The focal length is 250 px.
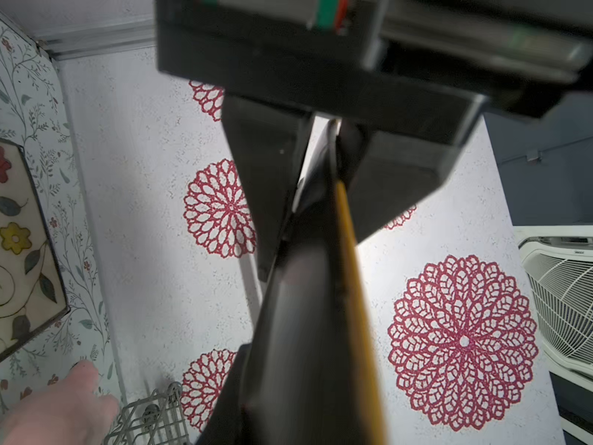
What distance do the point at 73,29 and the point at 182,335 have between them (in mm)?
631

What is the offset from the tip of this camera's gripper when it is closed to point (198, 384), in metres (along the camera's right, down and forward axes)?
(-0.204, 0.280, 0.434)

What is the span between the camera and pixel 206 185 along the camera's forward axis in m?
0.54

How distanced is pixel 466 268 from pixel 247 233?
0.53 m

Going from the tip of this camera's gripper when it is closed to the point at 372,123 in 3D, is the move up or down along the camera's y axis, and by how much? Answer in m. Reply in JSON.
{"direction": "up", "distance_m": 0.070}

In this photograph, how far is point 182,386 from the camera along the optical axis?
521 mm

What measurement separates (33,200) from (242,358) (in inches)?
14.41

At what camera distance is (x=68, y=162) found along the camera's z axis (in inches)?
16.46

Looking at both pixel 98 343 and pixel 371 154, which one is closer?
pixel 371 154

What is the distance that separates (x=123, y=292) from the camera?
498 mm

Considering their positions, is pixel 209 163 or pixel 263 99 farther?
pixel 209 163

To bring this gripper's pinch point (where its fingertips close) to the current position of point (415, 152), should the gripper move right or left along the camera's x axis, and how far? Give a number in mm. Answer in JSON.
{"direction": "right", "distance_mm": 38}

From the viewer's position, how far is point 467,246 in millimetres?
644

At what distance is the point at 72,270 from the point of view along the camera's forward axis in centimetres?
38.1

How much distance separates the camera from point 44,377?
29.8 centimetres

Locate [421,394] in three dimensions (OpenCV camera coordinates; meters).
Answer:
(0.285, 0.372, 0.616)

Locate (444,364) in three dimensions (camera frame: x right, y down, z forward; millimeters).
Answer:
(341, 310, 627)

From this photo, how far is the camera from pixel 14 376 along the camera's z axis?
0.852 feet

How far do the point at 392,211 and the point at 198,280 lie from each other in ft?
1.74

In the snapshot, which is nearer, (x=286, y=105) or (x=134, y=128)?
(x=286, y=105)

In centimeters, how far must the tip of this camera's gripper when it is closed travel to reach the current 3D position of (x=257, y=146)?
7.3

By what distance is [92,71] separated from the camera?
19.30 inches

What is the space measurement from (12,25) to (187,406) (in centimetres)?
73.2

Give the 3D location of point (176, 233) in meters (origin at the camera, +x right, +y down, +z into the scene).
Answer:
(-0.265, 0.021, 0.523)

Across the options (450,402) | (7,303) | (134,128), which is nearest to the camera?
(7,303)

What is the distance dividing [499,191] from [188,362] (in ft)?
2.70

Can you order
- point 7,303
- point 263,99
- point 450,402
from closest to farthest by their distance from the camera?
point 263,99 < point 7,303 < point 450,402
